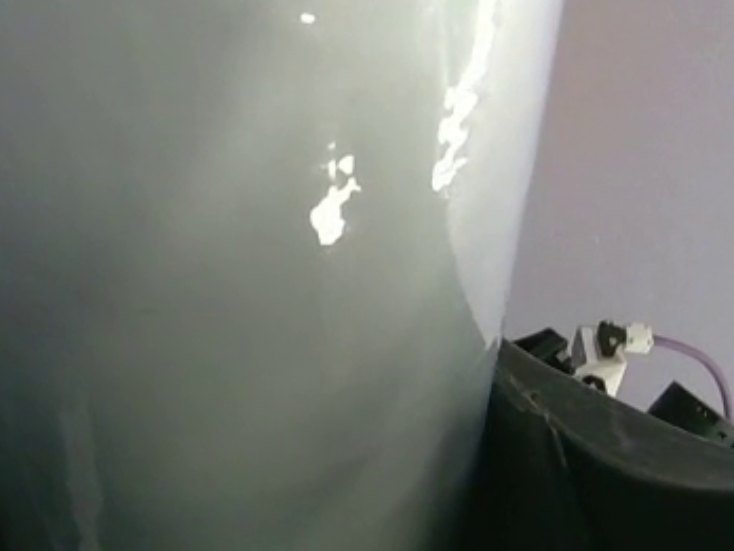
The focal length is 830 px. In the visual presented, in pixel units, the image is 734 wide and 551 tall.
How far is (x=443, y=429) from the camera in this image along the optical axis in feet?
0.30

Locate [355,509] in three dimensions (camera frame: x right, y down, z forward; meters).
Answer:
(-0.001, 0.024, 0.088)

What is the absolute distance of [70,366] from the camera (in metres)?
0.07

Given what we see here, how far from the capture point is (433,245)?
7.4cm

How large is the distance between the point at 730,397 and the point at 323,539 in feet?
2.75

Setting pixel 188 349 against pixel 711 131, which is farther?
pixel 711 131

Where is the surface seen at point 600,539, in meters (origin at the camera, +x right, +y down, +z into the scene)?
(0.019, 0.021, 0.073)

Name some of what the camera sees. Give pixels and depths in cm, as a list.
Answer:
- tube [209,72]: 5.7 cm

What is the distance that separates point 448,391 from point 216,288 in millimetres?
31

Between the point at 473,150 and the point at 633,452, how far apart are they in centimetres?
3.1

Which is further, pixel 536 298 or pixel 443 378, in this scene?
pixel 536 298

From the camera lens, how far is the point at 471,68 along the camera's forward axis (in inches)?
2.63

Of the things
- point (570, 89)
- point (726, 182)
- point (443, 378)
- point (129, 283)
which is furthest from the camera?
point (570, 89)

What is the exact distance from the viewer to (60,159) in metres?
0.06

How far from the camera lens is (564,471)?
7.9 centimetres

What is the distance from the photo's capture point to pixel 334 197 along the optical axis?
66 mm

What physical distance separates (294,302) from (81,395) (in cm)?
2.2

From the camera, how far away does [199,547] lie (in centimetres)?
8.5
